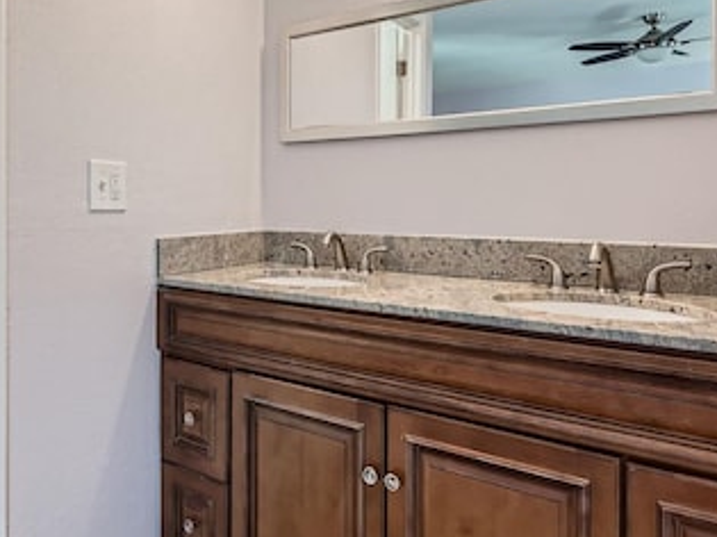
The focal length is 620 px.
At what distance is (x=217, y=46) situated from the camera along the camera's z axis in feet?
5.94

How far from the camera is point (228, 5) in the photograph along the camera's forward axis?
6.06ft

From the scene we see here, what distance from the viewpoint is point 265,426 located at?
1.52 m

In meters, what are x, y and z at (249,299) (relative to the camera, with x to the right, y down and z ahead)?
(-0.27, 0.07, 1.49)

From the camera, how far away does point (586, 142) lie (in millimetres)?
1621

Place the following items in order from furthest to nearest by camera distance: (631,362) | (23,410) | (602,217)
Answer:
(602,217)
(23,410)
(631,362)

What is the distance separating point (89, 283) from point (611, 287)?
1238mm

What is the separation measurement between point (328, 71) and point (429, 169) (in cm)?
45

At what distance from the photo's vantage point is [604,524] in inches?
46.3

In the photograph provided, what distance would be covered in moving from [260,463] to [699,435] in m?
0.90

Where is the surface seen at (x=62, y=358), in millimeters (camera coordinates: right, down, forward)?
(-694, 210, 1395)

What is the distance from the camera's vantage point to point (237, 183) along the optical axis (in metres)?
1.94

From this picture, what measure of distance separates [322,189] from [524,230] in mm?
614

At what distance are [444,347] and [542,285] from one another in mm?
510

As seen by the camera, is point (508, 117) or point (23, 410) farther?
point (508, 117)

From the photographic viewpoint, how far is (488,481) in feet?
4.17

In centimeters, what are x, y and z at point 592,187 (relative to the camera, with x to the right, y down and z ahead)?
(55, -21, 162)

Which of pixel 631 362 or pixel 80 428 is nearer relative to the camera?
pixel 631 362

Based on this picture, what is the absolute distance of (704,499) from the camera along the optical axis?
1.09 m

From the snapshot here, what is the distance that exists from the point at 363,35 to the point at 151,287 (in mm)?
974

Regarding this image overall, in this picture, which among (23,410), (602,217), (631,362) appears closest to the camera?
(631,362)

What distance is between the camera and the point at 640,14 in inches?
60.6
